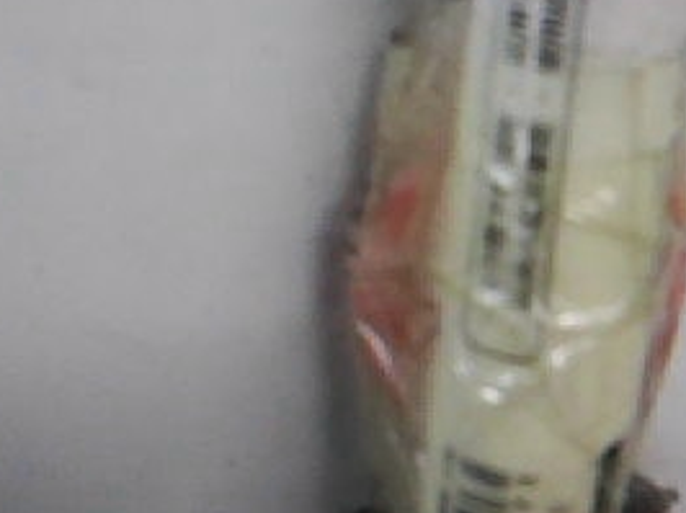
For this image, determine the depth of the point at column 542, row 9. Report lengths in centimetres.
=> about 8.0 centimeters
Which of the point at column 635, row 150 and the point at column 310, row 454 is at the front, depth-wise?
=> the point at column 635, row 150
If I'm looking through this camera, how far away is the point at column 594, row 421? Report lengths in centimetres.
=> about 8.9 centimeters
